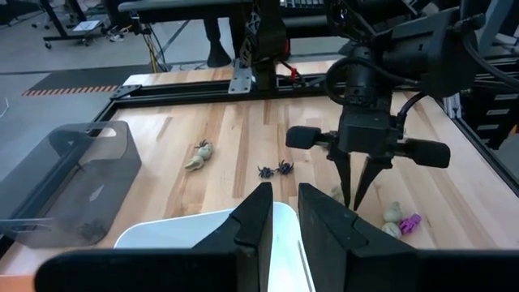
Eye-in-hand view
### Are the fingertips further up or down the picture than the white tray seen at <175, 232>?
up

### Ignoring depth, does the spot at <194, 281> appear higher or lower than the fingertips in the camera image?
lower

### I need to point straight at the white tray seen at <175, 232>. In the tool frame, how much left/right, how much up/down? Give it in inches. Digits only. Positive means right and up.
-4.4, -5.5

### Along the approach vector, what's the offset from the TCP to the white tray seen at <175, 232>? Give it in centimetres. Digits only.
15.5

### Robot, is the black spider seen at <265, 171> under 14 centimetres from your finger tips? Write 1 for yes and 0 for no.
0

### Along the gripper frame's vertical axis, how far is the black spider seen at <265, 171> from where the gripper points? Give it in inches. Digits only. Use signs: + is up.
-5.1

